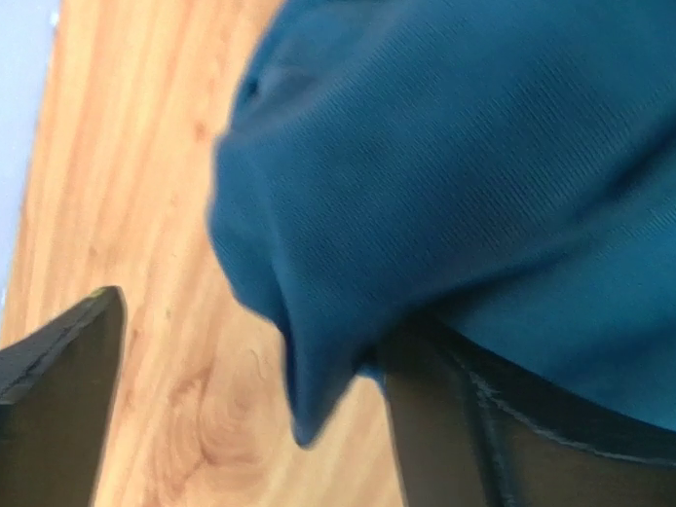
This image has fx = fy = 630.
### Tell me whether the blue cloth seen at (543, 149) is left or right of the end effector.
Right.

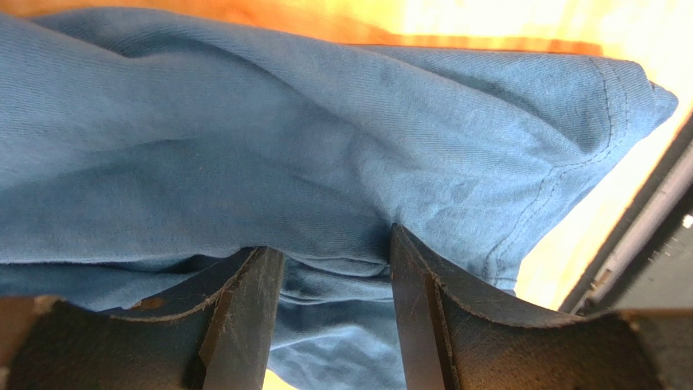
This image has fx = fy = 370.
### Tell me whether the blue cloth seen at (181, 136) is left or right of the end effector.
Left.

